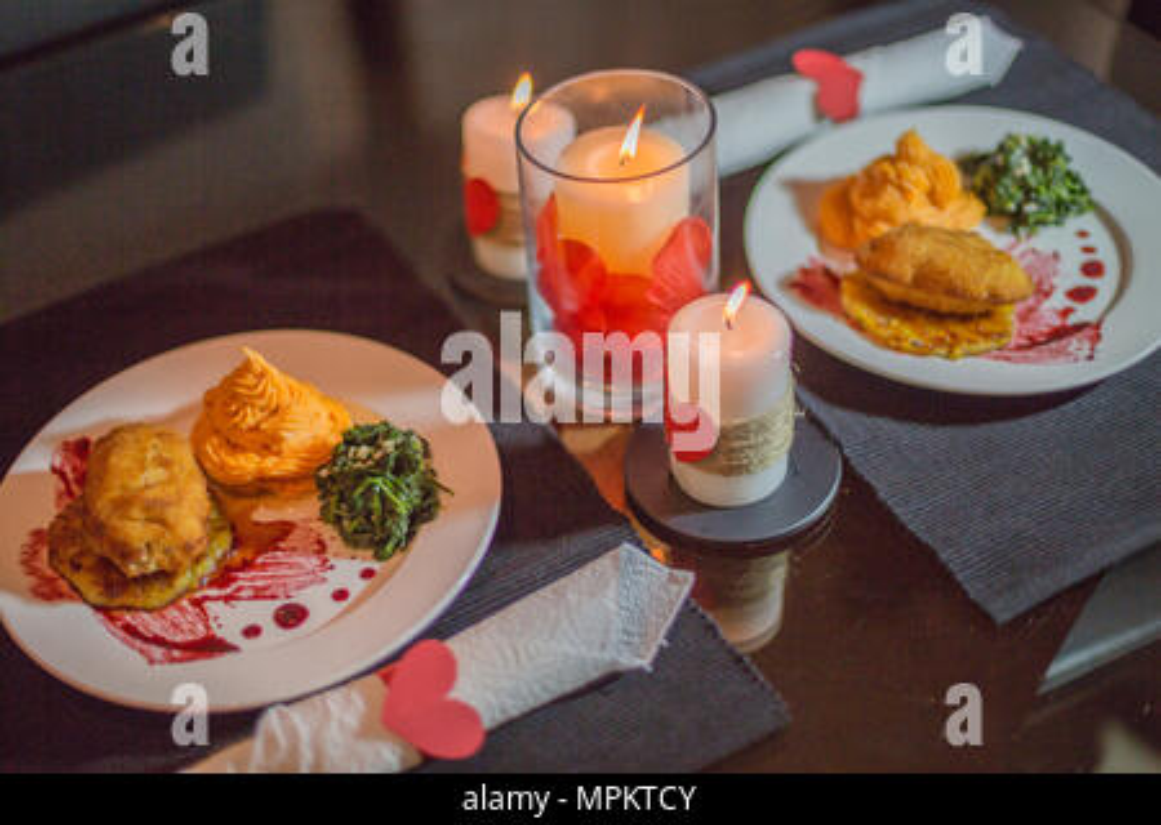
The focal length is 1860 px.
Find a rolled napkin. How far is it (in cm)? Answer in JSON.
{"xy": [486, 669], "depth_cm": 90.1}
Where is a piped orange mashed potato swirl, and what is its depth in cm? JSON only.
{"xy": [899, 197], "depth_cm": 109.9}
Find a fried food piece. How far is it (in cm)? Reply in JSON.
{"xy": [112, 578], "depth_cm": 95.1}
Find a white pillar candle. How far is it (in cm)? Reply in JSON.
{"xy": [734, 395], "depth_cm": 91.9}
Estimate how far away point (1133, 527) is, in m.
0.952
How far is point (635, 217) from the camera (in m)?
0.998
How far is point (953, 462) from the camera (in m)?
0.994
